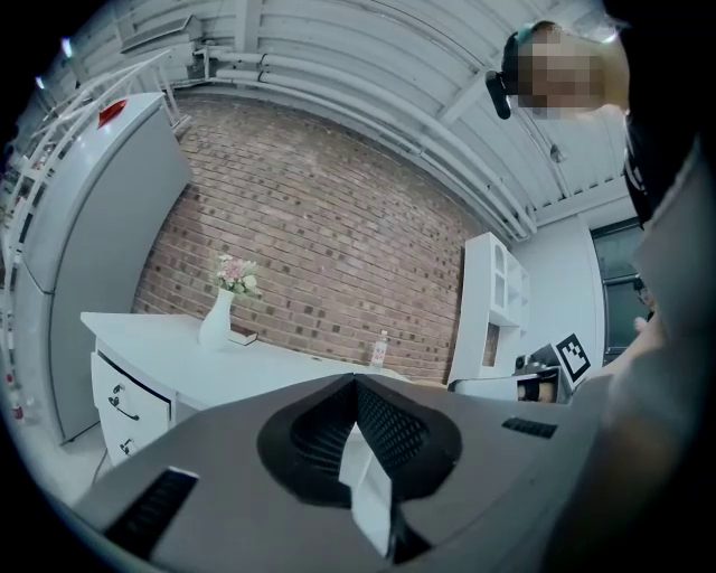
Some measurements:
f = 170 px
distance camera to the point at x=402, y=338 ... 1.09 meters
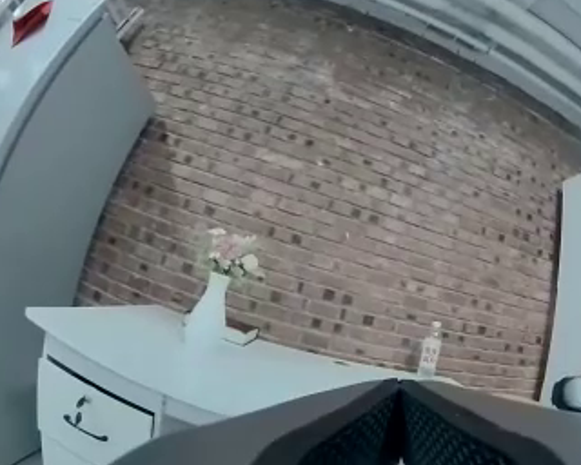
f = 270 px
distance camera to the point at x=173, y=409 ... 0.51 meters
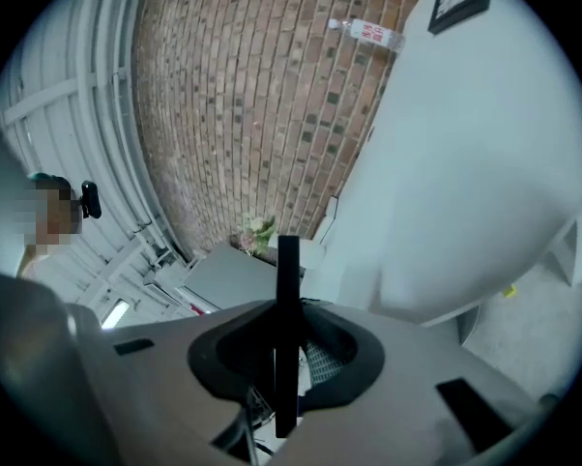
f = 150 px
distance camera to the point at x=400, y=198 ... 0.16 meters
